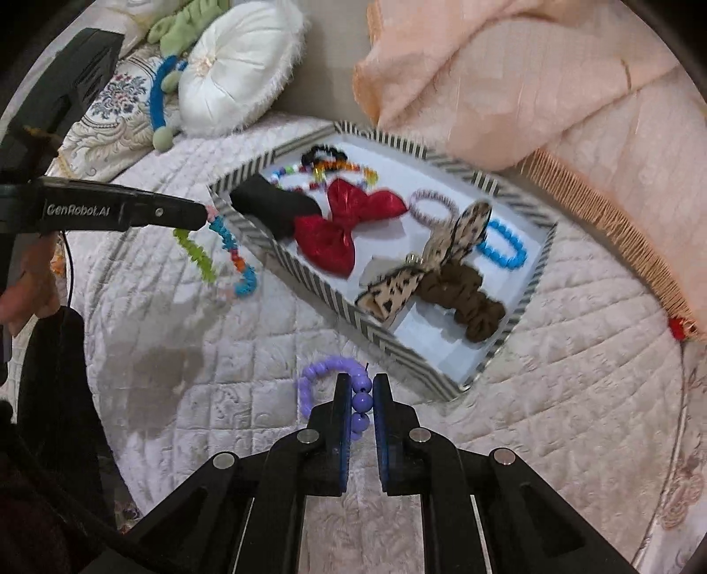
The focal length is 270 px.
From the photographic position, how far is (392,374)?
0.19 m

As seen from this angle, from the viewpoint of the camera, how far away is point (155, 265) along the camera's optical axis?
0.25 m

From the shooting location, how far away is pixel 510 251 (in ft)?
0.81

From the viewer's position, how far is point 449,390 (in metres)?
0.16

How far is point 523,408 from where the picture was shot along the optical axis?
0.17 m

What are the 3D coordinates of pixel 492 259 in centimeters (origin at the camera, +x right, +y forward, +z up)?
(13.3, 23.8, 5.2)

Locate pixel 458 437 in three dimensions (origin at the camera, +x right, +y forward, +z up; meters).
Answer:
(0.069, 0.163, -0.084)

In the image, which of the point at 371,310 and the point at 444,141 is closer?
the point at 371,310

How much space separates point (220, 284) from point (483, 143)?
373mm

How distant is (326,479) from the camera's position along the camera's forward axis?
6.4 cm

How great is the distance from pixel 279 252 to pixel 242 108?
0.42 m

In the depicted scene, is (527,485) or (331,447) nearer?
(527,485)

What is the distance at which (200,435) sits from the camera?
15.9 centimetres

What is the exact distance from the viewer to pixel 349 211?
24.0 cm

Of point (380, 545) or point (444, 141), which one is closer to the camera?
point (380, 545)

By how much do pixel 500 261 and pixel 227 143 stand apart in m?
0.51

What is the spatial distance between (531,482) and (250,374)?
183mm

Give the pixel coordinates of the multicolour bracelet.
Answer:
(232,248)
